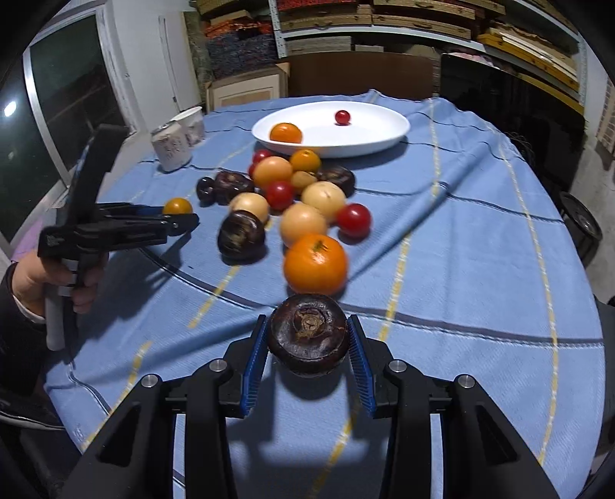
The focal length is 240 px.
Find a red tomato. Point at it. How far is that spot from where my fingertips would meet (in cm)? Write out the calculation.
Where the fingertips would meet: at (310, 326), depth ≈ 12.9 cm
Red tomato: at (353, 217), depth ≈ 19.1 cm
Ahead = object depth - fingertip depth = 19.1 - 12.9 = 6.2 cm
Right of the fingertips ≈ 3.6 cm
Down from the fingertips ≈ -7.3 cm
Total distance = sqrt(ahead^2 + right^2 + down^2) = sqrt(6.2^2 + 3.6^2 + (-7.3)^2) = 10.2 cm
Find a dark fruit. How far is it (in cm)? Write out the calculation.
Pixel: (306, 329)
Edge pixels: (280, 304), (339, 363)
Size in the image = sqrt((339 - 280)^2 + (363 - 304)^2) = 83 px
Actual size ≈ 4.0 cm
Depth = focal length * actual size / size in the image = 240 * 4.0 / 83 = 11.6 cm
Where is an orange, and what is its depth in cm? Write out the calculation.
Pixel: (314, 262)
Edge pixels: (284, 261), (347, 266)
Size in the image = sqrt((347 - 284)^2 + (266 - 261)^2) = 63 px
Actual size ≈ 4.3 cm
Depth = focal length * actual size / size in the image = 240 * 4.3 / 63 = 16.4 cm
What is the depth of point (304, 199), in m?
0.215
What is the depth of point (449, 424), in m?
0.053
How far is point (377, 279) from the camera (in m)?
0.178
